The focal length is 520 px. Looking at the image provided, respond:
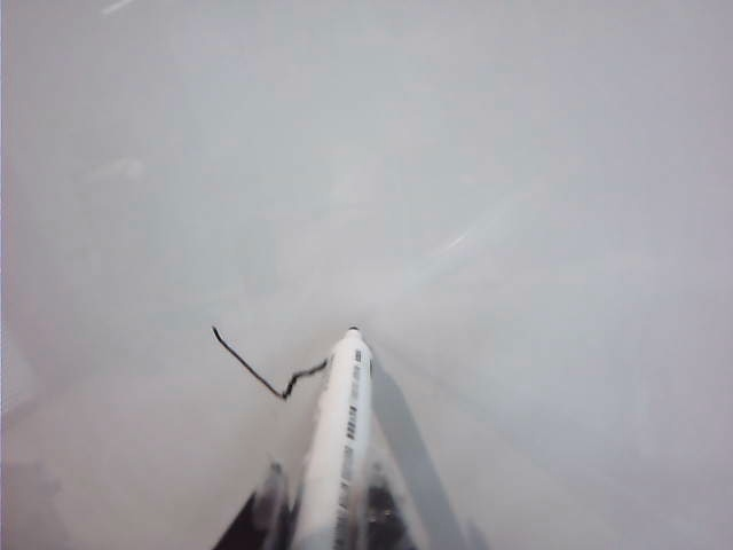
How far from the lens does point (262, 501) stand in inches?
3.36

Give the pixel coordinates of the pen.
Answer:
(340, 441)
